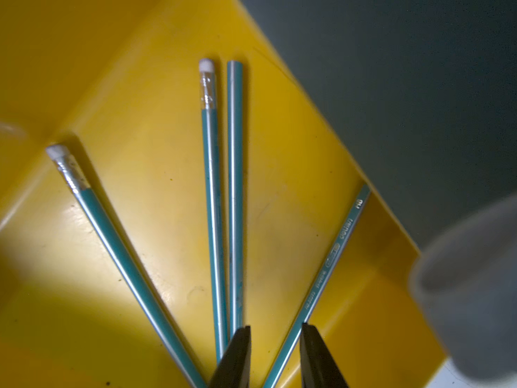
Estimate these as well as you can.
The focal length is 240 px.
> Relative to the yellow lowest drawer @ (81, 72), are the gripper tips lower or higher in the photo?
The gripper tips are lower in the photo.
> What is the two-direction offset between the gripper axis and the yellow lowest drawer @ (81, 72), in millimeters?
The sideways and vertical offset from the gripper's axis to the yellow lowest drawer @ (81, 72) is 78mm left and 90mm up.
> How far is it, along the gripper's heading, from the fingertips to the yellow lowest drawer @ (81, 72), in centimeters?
Measured along the approach axis, the fingertips are short of the yellow lowest drawer @ (81, 72) by 4.3cm.
